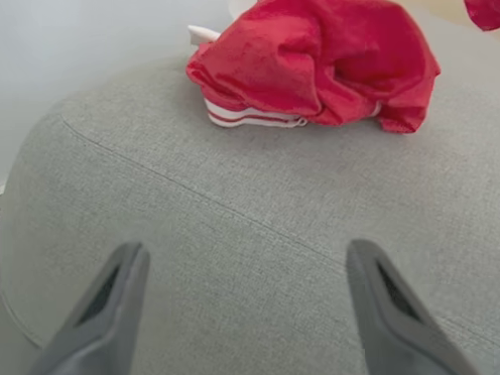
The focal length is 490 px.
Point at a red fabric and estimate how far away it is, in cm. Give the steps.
Position in the image: (323, 55)
Opposite edges: (222, 33), (438, 68)
Size in the image = sqrt((438 - 222)^2 + (68 - 33)^2) = 219 px
Physical size ≈ 17.4 cm
Distance = focal length * physical size / size in the image = 490 * 17.4 / 219 = 38.9 cm
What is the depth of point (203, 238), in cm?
35.1
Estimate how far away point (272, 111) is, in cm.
37.5
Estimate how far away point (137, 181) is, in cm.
36.8
